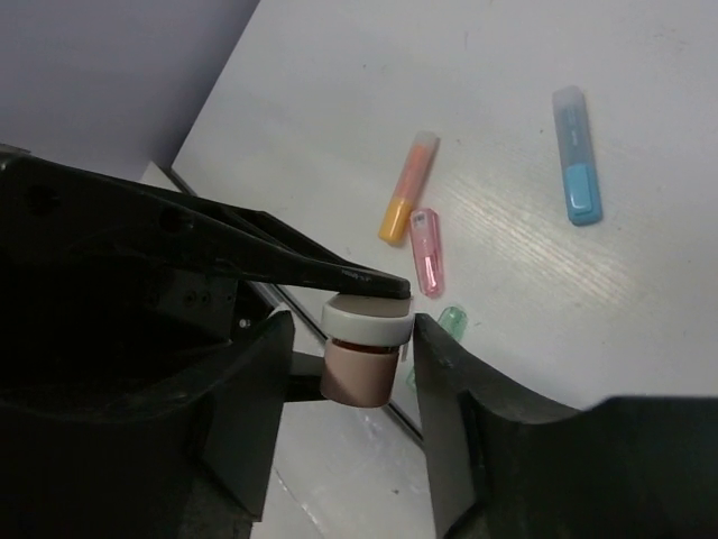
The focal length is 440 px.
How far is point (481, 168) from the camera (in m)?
0.411
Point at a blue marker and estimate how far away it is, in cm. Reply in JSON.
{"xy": [578, 157], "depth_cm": 35.2}
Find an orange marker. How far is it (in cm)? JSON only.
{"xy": [406, 189], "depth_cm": 43.5}
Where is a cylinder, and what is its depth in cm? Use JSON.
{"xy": [361, 362], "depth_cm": 12.7}
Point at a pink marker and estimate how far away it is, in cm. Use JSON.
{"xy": [426, 253], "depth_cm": 41.4}
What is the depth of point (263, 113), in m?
0.600
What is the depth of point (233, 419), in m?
0.086
